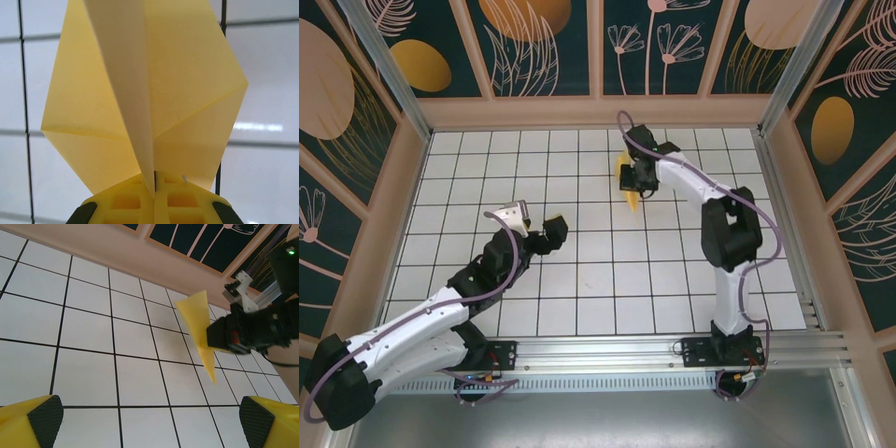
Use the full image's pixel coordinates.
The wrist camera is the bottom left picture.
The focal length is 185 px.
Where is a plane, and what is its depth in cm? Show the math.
Location: (196, 322)
Edge pixels: (190, 296), (215, 372)
Size in the image = √((215 − 190)² + (372 − 296)²) = 80 px
True size ≈ 16.1 cm
Depth = focal length × true size ÷ size in the image = 185 × 16.1 ÷ 80 = 37.2 cm
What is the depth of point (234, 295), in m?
0.32
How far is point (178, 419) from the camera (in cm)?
32.9
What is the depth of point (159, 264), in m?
0.60
